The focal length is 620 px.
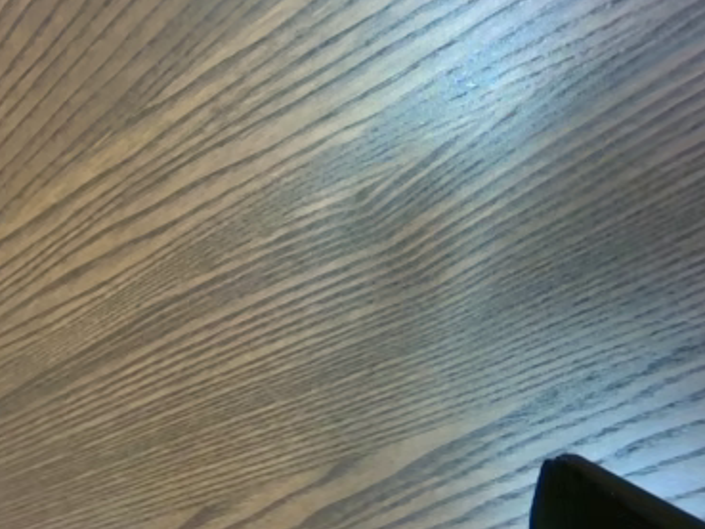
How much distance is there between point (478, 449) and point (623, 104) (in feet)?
0.42

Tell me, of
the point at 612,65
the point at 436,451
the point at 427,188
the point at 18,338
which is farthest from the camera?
the point at 18,338

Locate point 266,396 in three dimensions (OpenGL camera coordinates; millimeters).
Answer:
(-36, -55, -259)

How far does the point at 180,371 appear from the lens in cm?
26.7

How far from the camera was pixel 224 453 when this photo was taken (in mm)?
271

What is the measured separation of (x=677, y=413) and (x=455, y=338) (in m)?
0.07

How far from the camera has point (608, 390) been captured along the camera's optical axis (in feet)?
0.73

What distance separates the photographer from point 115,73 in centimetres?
24.3

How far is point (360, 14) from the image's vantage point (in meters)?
0.21

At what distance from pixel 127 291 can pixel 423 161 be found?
140 mm

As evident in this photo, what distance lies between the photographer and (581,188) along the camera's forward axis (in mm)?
211

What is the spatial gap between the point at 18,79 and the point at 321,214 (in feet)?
0.50

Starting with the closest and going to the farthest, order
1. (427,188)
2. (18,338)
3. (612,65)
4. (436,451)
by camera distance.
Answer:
(612,65)
(427,188)
(436,451)
(18,338)

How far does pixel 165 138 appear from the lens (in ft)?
0.80

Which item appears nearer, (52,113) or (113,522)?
(52,113)

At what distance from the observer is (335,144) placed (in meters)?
0.23

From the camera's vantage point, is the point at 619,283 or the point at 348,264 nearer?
the point at 619,283

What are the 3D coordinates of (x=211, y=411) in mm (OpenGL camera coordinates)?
(-62, -65, -268)

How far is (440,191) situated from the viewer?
222 millimetres

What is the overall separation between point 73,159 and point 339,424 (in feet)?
0.53

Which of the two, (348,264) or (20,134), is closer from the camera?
(348,264)

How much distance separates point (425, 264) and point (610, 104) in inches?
2.99

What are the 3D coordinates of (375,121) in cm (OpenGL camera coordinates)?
(0.7, 5.0, -22.2)
